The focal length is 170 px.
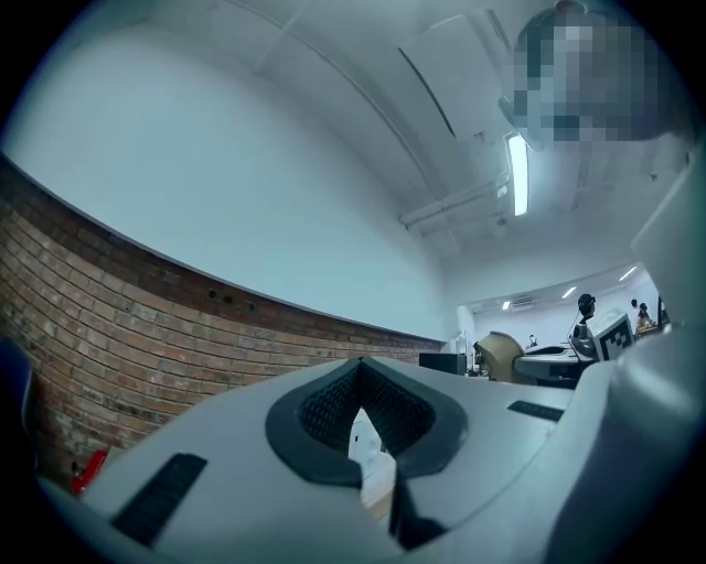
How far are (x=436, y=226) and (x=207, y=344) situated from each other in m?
3.05

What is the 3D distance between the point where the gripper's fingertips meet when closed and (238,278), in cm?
71.1

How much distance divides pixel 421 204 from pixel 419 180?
41.0 cm

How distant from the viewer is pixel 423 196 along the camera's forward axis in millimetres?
2049

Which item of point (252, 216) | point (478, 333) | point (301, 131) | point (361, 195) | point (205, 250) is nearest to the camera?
point (205, 250)

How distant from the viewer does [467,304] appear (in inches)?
114.12

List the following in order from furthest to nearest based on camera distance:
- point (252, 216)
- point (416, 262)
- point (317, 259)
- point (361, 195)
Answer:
point (416, 262)
point (361, 195)
point (317, 259)
point (252, 216)

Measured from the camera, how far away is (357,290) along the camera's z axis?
1.17 metres

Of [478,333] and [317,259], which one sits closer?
[317,259]

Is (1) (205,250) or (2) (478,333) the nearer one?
(1) (205,250)

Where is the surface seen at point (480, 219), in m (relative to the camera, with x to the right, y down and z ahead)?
(1.957, -0.921, 2.164)

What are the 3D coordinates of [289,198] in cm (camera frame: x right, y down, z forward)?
(-37.9, -46.5, 87.8)

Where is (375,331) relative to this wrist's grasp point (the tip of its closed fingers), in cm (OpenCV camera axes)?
(17.5, 41.4, 132.3)

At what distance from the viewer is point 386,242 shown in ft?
5.34

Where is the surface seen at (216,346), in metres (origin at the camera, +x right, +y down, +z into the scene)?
(-0.612, 0.302, 0.584)

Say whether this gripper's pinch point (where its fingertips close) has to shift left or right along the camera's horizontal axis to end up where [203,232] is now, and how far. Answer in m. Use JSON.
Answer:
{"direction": "left", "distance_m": 0.624}

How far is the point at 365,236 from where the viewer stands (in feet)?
4.52

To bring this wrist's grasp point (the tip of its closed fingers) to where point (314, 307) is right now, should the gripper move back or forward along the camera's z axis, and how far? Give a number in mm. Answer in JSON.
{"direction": "forward", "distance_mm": 767}

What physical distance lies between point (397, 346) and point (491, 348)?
1558mm

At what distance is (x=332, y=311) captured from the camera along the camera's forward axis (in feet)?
3.15

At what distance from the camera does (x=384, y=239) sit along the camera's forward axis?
63.41 inches

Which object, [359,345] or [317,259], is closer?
[317,259]

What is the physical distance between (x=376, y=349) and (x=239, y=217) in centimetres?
137.2

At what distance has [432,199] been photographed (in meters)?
2.08

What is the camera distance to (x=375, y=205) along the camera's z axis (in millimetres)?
1630

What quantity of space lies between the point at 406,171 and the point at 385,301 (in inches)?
61.12

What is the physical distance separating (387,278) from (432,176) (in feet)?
5.15
